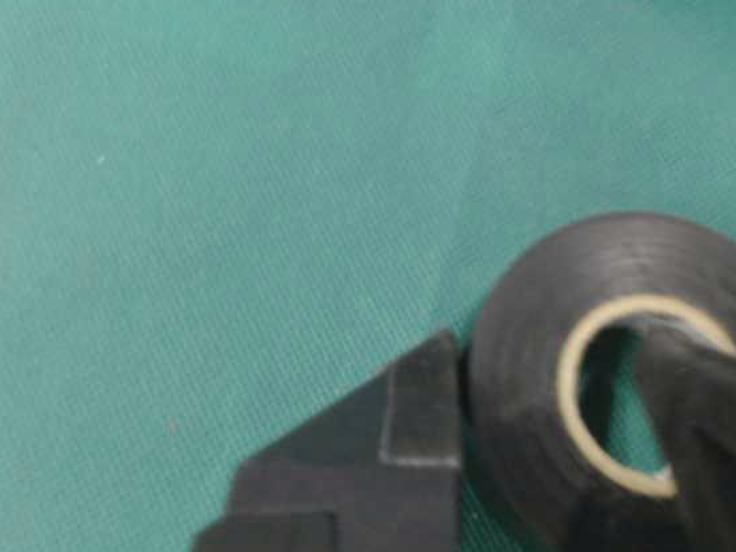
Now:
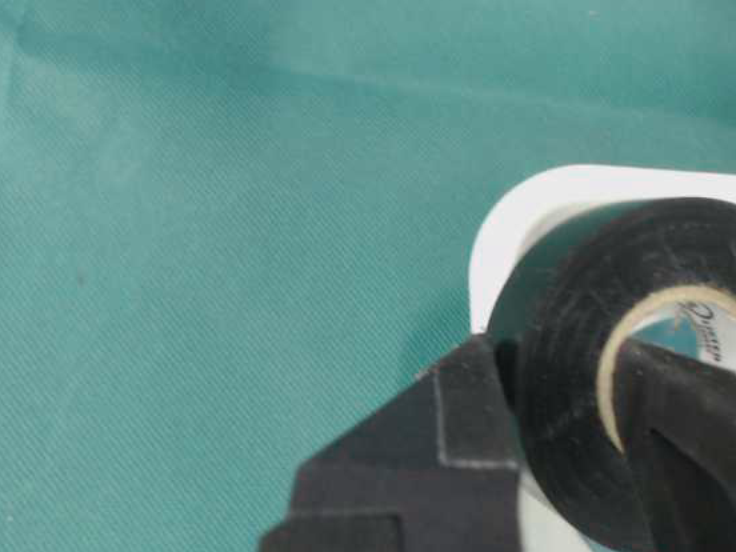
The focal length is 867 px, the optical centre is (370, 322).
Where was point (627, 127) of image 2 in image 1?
out of view
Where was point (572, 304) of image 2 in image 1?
moved
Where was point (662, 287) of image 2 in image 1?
moved
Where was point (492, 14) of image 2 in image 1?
out of view
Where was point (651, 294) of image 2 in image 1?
moved
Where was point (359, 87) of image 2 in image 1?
out of view
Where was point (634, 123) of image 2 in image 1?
out of view
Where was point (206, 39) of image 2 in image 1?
out of view
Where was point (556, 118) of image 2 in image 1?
out of view
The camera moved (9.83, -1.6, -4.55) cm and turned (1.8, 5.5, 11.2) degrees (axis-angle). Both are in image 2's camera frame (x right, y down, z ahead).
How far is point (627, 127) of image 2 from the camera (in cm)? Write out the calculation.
Match in image 1: out of view, so can't triangulate
Depth ≈ 26.8 cm
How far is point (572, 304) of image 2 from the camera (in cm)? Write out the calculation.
Match in image 1: it moved, so can't triangulate
Depth ≈ 14.8 cm
